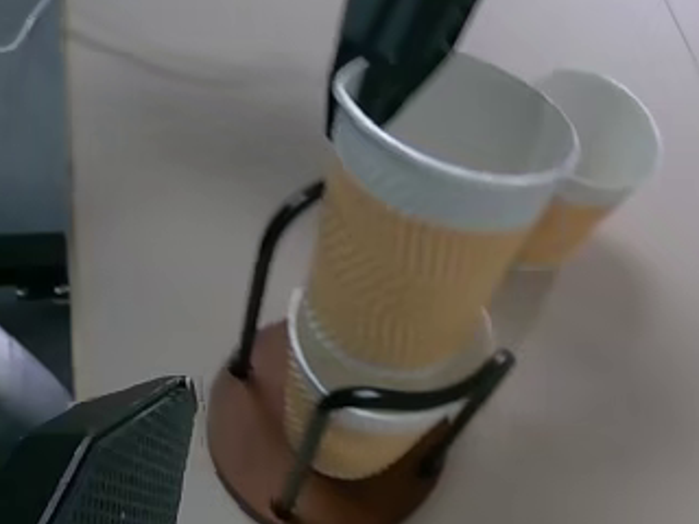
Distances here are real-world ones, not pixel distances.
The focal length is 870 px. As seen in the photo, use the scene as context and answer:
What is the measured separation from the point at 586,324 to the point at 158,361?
0.699 ft

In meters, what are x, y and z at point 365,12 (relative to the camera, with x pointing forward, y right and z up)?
(0.244, 0.005, 0.070)

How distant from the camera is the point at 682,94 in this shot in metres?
0.544

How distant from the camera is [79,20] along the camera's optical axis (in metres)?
0.470

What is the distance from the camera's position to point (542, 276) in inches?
17.59

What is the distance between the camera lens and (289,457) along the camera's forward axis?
14.09 inches

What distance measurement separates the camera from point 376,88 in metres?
0.245

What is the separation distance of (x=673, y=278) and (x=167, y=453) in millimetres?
422

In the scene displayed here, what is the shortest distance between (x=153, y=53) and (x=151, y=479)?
412 mm

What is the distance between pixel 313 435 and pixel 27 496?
209 mm

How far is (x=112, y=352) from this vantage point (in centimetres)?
37.6

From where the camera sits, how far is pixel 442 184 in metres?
0.213

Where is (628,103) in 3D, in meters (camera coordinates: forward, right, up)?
(0.404, 0.132, 0.075)

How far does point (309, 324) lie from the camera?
0.284m

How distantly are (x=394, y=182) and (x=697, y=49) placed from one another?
436 millimetres

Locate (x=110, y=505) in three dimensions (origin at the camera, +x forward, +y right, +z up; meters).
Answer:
(0.078, -0.022, -0.022)

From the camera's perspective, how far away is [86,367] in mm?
370

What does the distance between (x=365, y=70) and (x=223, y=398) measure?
0.176 meters
